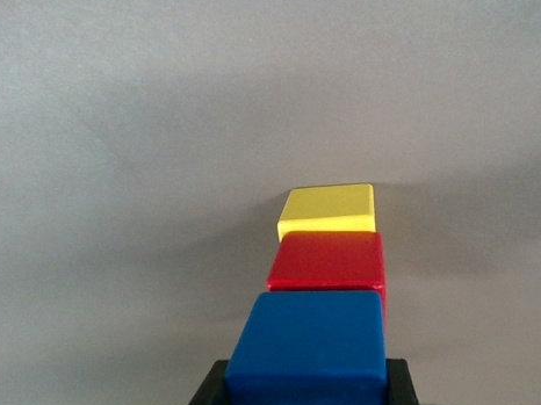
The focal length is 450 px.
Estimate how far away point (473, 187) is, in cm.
26.5
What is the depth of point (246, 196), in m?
0.276
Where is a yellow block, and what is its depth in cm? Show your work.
Position in the image: (325, 208)
Opposite edges: (281, 214), (374, 206)
Span in pixels = sqrt((374 - 281)^2 + (214 - 206)^2) = 93 px
True span ≈ 5.0 cm
Distance from the camera = focal length * true span / span in pixels = 450 * 5.0 / 93 = 24.2 cm
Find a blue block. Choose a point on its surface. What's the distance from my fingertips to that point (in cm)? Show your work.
Where the fingertips would meet: pixel (309, 380), depth ≈ 16.4 cm
Blue block: pixel (307, 366), depth ≈ 13.7 cm
Forward = object depth - fingertip depth = 13.7 - 16.4 = -2.7 cm
Right of the fingertips ≈ 0.1 cm
Down from the fingertips ≈ -1.4 cm
Distance = sqrt(forward^2 + right^2 + down^2) = sqrt((-2.7)^2 + 0.1^2 + (-1.4)^2) = 3.0 cm
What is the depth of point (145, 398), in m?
0.353
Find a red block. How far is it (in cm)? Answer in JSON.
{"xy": [311, 260], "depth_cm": 20.0}
